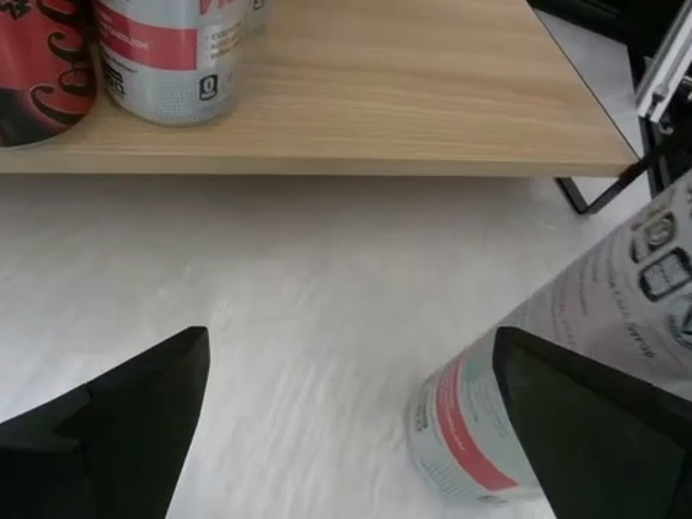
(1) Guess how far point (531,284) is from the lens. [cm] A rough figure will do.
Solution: 26
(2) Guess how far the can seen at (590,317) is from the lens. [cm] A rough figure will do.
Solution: 11
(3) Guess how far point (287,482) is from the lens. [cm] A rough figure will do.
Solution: 18
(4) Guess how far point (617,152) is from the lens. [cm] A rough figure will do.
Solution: 27
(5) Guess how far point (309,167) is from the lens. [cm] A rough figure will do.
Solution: 21
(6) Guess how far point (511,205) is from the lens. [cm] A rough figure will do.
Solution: 29
